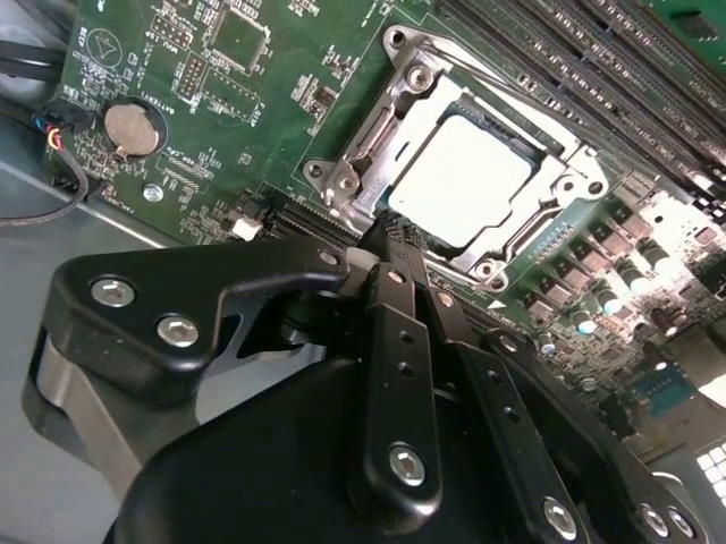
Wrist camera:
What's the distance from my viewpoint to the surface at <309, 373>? 8.2 cm.
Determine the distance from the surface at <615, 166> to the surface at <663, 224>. 3.6 cm.
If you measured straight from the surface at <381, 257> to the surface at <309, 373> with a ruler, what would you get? 6.2 cm.
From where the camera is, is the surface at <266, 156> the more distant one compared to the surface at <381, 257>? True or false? True.
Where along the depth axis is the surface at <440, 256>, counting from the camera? 19.1 cm.
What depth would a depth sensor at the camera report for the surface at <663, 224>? 18.1 cm.
